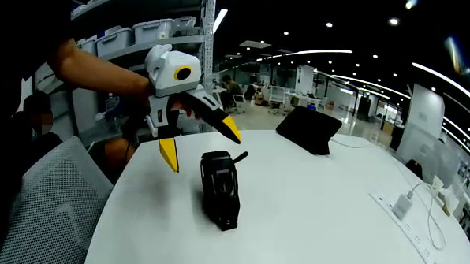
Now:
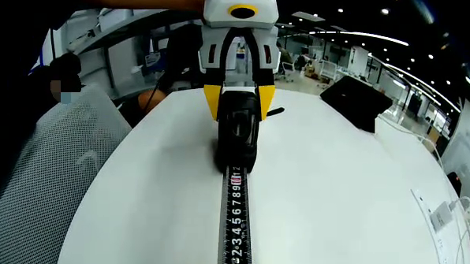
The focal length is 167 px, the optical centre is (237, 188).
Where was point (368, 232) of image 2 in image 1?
[339, 240]
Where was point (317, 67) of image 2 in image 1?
[266, 93]
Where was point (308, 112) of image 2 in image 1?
[268, 149]
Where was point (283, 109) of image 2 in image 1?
[247, 152]
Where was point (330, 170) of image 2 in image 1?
[297, 200]
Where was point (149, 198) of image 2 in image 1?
[154, 252]
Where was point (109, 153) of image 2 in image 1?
[94, 210]
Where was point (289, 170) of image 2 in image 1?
[264, 208]
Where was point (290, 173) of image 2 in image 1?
[266, 210]
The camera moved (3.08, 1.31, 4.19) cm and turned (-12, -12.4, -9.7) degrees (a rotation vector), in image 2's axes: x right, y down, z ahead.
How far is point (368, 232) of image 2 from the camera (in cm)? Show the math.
Same point in image 1: (339, 240)
Lens distortion: too large to triangulate
Depth: about 14.9 cm
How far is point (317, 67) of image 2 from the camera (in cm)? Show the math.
Same point in image 1: (266, 93)
Lens distortion: too large to triangulate
Depth: about 342.0 cm
